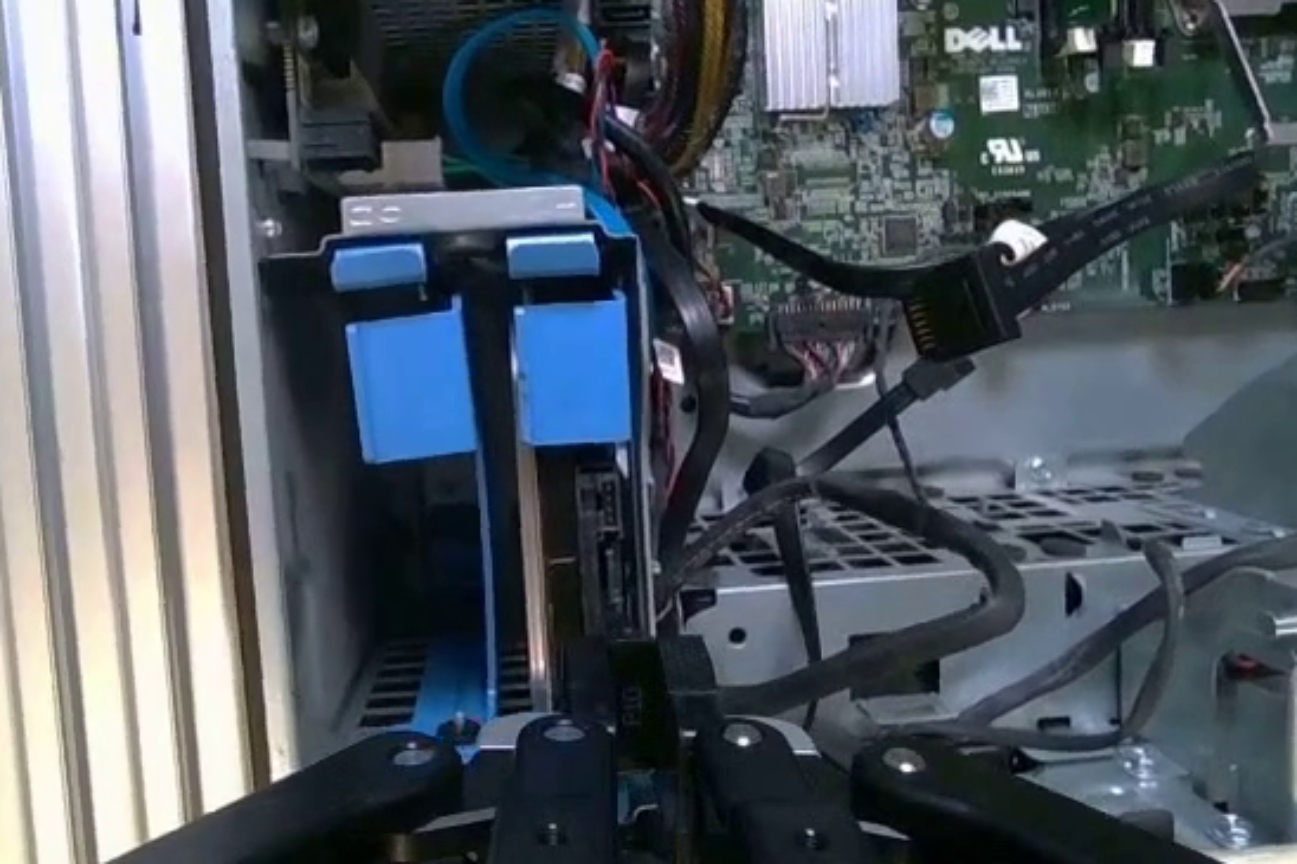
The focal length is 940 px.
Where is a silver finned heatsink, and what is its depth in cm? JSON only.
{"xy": [827, 20], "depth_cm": 29.6}
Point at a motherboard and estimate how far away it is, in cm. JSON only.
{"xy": [999, 129], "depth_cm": 30.9}
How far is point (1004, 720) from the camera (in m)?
0.235
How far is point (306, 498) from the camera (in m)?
0.197
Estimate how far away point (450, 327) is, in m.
0.171
